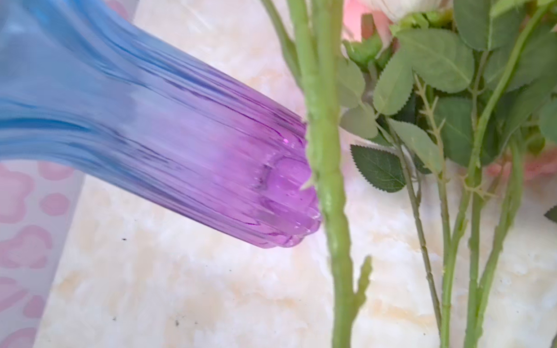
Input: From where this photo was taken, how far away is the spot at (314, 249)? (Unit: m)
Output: 0.254m
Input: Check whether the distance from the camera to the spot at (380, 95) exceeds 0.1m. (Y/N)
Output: Y
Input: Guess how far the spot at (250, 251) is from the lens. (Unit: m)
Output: 0.290m
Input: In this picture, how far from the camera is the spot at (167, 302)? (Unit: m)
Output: 0.332m
